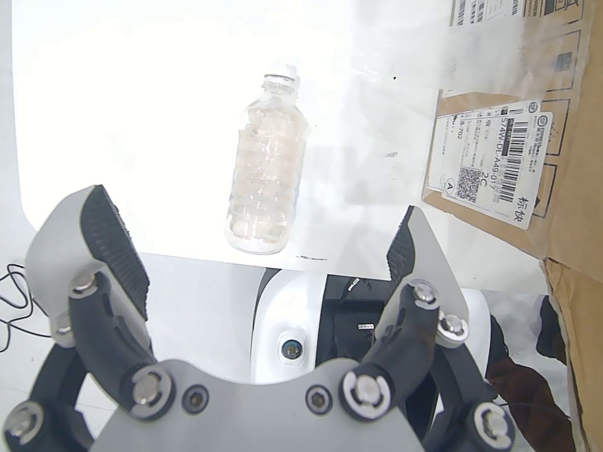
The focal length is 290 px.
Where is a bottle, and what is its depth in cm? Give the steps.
Position in the image: (272, 128)
Opposite edges: (236, 154), (302, 163)
Size in pixels = √((302 - 236)² + (163 - 154)²) = 67 px
Real size ≈ 6.5 cm
Distance from the camera = focal length · real size / size in pixels = 290 · 6.5 / 67 = 28.1 cm
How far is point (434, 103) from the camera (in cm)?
29.9
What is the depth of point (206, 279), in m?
1.042
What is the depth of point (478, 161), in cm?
22.4
